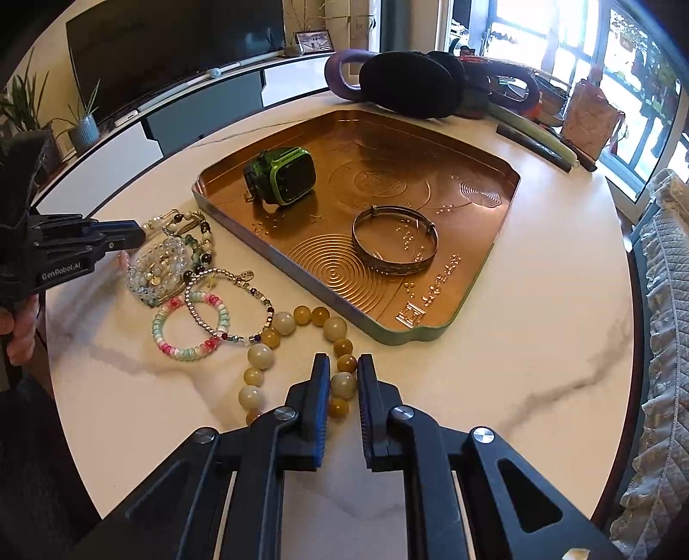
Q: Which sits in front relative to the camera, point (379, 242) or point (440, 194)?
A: point (379, 242)
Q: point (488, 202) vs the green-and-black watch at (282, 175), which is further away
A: point (488, 202)
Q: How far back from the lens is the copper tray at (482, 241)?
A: 185 millimetres
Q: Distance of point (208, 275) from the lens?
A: 168 millimetres
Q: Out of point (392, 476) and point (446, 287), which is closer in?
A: point (392, 476)
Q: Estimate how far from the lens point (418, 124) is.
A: 322 millimetres
